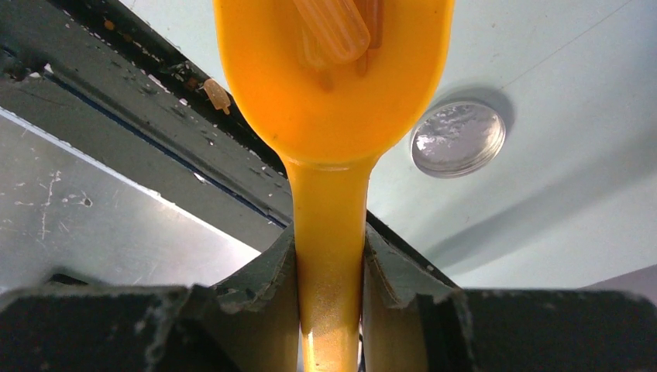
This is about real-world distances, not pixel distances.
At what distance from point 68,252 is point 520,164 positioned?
54.9 cm

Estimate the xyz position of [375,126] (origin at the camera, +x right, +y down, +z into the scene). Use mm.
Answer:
(12, -17, 95)

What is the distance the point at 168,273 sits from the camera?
0.464 m

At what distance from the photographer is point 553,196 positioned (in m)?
0.380

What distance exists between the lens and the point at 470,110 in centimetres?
29.5

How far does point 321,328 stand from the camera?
0.116 metres

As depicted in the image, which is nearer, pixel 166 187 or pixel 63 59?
pixel 63 59

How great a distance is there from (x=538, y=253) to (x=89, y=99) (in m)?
0.551

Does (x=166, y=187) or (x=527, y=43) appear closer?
(x=527, y=43)

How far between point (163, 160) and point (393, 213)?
9.98 inches

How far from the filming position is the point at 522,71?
0.274 meters

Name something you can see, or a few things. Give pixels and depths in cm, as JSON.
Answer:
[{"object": "scoop", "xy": [333, 101], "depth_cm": 9.8}]

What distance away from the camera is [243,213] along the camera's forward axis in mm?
378

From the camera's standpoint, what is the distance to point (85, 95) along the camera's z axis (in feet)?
0.907

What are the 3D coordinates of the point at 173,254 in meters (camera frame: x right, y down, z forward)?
(-0.206, 0.089, 0.433)

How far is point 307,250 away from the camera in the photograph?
0.353 ft

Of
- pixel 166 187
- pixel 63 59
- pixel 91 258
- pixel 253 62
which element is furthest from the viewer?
pixel 91 258

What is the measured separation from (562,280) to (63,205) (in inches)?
26.95
